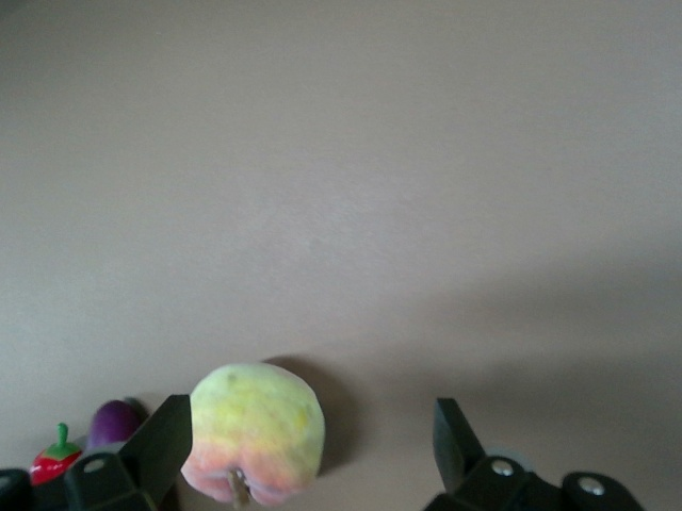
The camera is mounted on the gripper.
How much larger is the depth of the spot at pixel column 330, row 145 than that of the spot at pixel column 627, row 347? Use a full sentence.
Subtracting the depth of the spot at pixel column 627, row 347 from that of the spot at pixel column 330, row 145 gives 44 mm.

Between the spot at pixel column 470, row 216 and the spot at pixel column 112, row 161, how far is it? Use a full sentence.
The spot at pixel column 470, row 216 lies at a distance from the spot at pixel column 112, row 161 of about 258 mm.

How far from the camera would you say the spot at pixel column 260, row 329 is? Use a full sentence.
The spot at pixel column 260, row 329 sits 273 mm from the camera.

